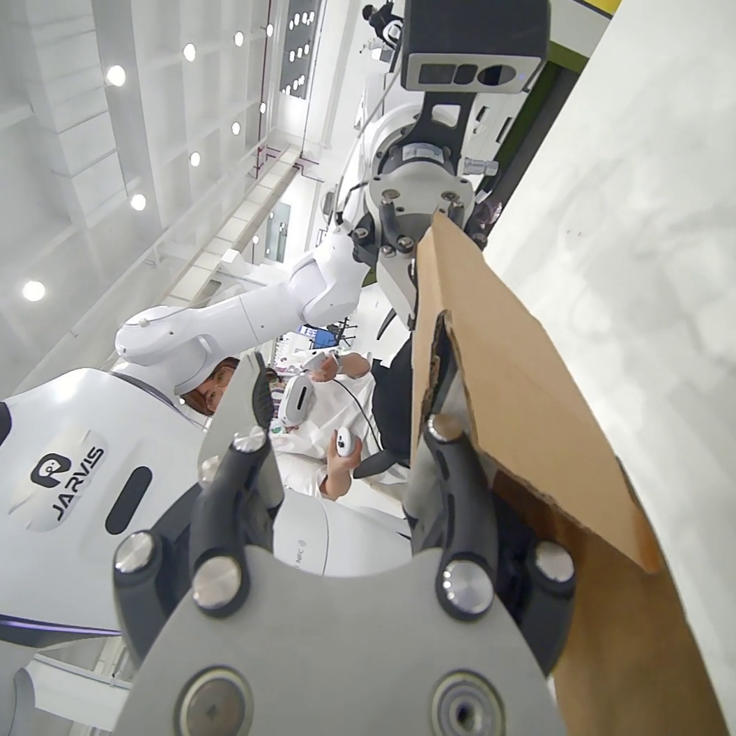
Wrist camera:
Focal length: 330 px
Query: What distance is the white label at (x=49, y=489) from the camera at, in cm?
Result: 29.3
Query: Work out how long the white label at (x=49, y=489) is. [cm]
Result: 9.9
